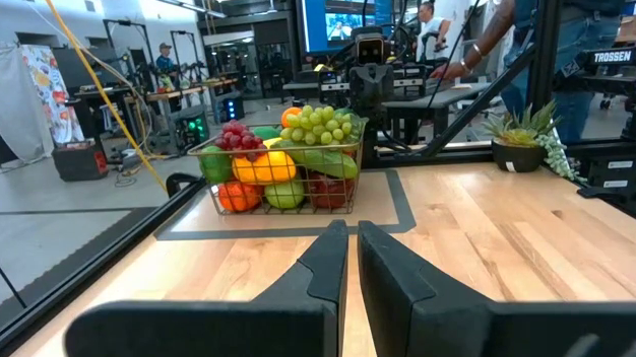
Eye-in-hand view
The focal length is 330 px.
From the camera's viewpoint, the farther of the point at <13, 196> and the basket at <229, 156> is the point at <13, 196>.
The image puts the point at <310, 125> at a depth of 1.7 ft.
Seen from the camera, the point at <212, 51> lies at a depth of 16.9 ft.
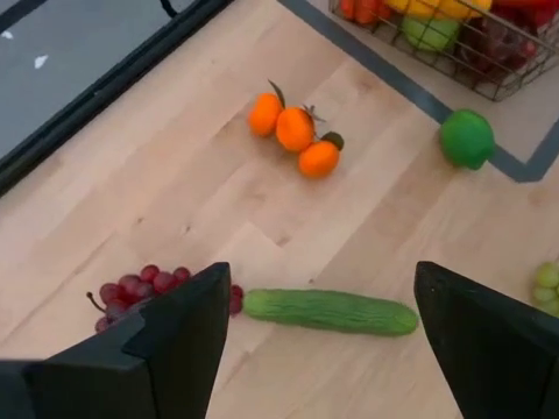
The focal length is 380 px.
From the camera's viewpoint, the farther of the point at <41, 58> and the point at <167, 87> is the point at <41, 58>.
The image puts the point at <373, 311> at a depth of 1.1 ft.
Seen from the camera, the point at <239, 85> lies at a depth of 1.5 ft.
